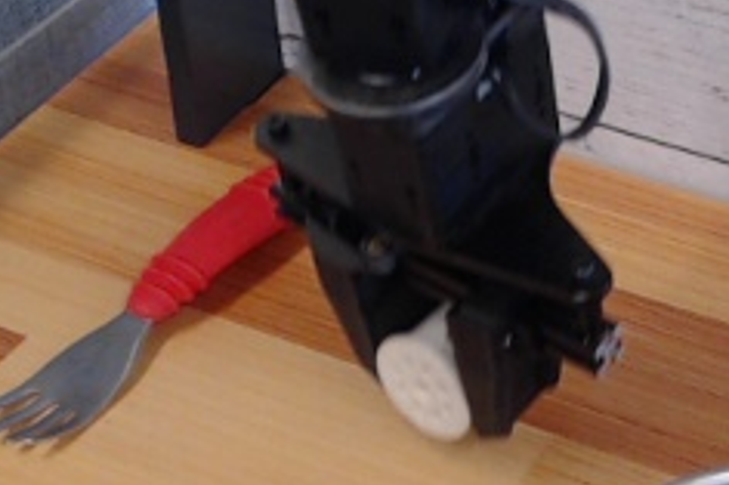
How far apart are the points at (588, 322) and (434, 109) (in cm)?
6.3
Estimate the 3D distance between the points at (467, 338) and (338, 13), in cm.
8.8
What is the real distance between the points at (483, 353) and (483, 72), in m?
0.071
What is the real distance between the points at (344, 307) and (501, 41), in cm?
9.2
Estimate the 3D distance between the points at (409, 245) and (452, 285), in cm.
2.1
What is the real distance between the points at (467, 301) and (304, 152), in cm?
5.4
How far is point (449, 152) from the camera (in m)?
0.407
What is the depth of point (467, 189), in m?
0.420
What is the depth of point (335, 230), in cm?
44.9
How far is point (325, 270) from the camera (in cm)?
45.9
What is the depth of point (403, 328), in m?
0.482
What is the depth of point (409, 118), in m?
0.388
